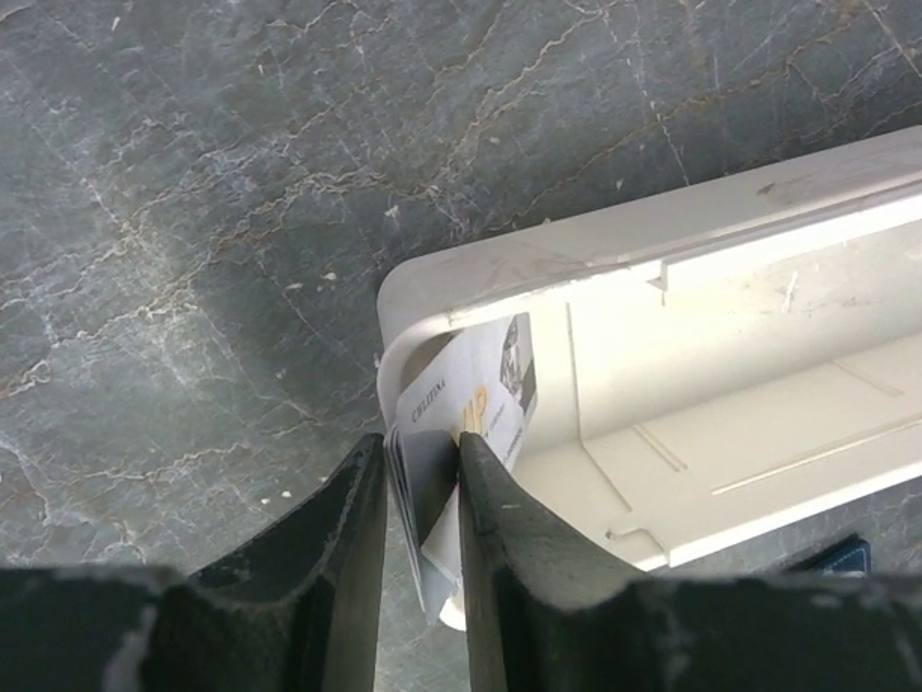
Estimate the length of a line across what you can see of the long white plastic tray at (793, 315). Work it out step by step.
True size ≈ 10.6 cm
Opposite edges: (701, 185), (789, 522)
Size in pixels = √((789 - 701)² + (522 - 185)²) = 348 px
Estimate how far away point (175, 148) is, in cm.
16.8
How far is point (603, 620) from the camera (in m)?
0.04
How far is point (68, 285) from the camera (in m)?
0.17
